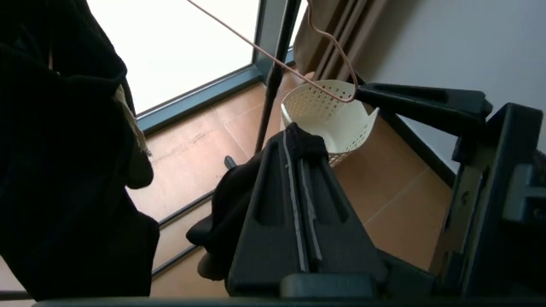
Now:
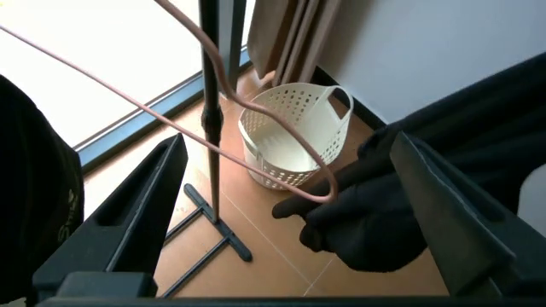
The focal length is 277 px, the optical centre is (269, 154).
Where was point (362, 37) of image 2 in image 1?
[397, 48]
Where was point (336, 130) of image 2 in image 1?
[364, 125]
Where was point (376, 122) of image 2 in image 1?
[402, 127]
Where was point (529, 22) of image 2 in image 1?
out of view
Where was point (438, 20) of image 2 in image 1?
[468, 36]
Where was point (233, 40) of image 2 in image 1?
[282, 39]
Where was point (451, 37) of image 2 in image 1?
[478, 53]
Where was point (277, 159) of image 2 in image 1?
hidden
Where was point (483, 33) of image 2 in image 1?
[508, 51]
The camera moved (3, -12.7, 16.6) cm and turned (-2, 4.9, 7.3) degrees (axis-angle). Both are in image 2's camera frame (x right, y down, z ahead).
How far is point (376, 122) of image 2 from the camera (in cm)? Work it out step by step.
Match in image 1: (402, 127)
Lens distortion: small
With the camera's turn undone = (402, 127) rotated by (2, -4.9, -7.3) degrees = (370, 104)
Disparity in y = 104 - 122 = -18 px
Pixels from centre = 104 - 154 = -50 px
Depth = (focal length * move down - pixels from centre * move ahead) / disparity = (277 * (-12.7) - (-50) * 16.6) / (-18) = (-3517.9 - (-830)) / (-18) = -2687.9 / (-18) = 149.3 cm
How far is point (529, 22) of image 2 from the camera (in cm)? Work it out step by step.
Match in image 1: out of view, so can't triangulate
Depth by eye ≈ 85.6 cm
